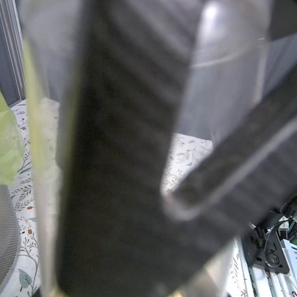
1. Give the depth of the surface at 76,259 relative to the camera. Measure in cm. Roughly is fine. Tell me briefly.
5 centimetres.
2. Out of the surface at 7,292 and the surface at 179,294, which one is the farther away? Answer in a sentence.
That would be the surface at 7,292.
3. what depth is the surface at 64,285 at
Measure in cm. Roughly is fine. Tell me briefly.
Looks like 7 centimetres.
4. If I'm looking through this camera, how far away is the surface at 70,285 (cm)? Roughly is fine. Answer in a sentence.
That's 7 centimetres.
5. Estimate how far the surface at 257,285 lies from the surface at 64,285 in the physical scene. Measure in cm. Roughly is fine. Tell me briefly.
Just about 38 centimetres.
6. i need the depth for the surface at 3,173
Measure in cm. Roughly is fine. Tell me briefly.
18 centimetres from the camera.
